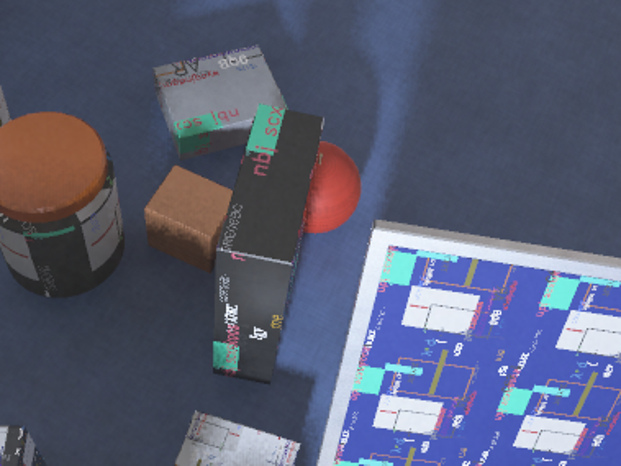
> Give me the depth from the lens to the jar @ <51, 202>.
49.3 centimeters
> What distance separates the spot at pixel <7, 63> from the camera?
68.0 centimeters
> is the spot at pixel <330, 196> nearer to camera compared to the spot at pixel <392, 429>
no
